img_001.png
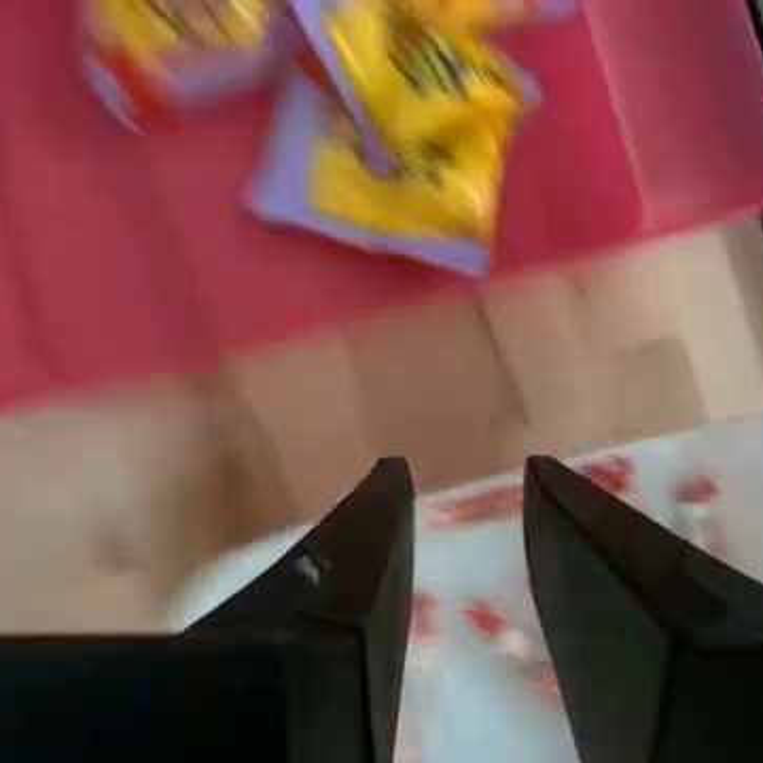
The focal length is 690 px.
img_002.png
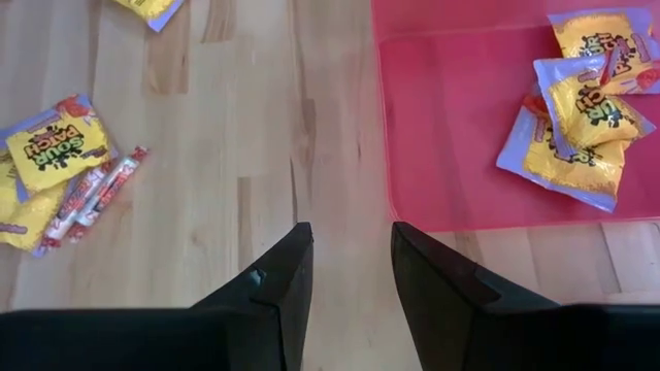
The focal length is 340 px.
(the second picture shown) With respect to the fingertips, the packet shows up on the right side of the frame.
